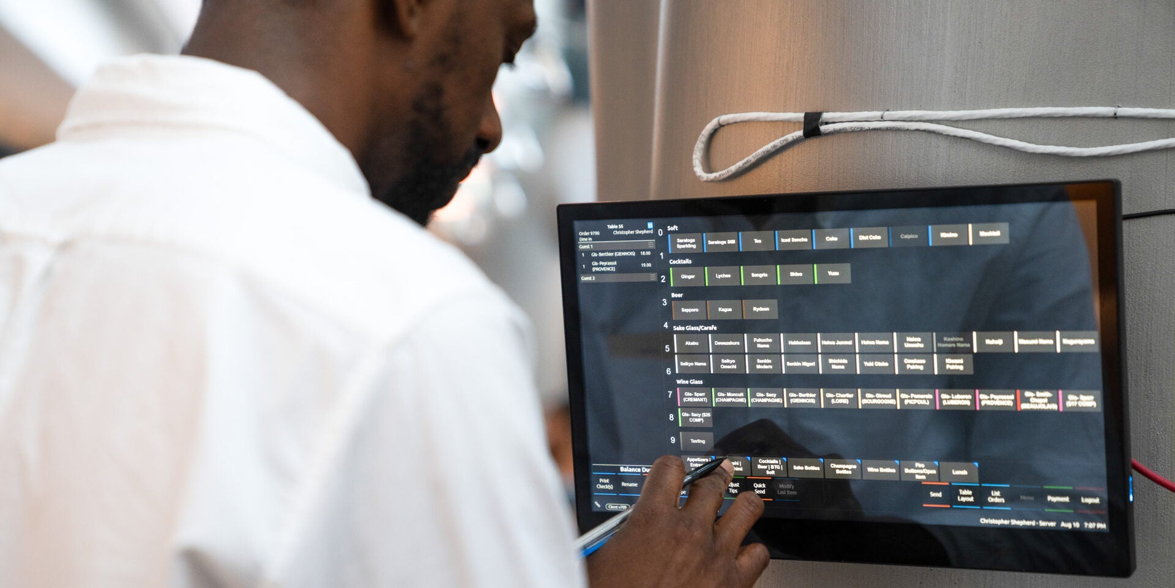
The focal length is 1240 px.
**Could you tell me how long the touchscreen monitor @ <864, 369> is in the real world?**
Roughly 36.7 centimetres.

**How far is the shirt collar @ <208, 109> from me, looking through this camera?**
Looks like 59.3 centimetres.

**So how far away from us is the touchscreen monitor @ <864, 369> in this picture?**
Its depth is about 81.0 centimetres.

